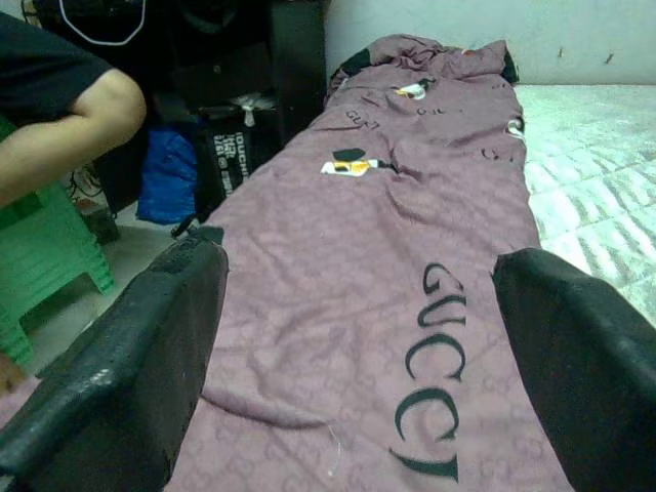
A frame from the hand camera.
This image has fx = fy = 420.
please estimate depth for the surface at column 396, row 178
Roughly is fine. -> 61 cm
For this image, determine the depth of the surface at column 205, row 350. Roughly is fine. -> 9 cm
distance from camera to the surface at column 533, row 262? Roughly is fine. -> 9 cm
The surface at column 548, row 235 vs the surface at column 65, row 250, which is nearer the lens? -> the surface at column 548, row 235
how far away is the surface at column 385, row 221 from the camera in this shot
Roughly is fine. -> 50 cm
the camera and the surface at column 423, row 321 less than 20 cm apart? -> no
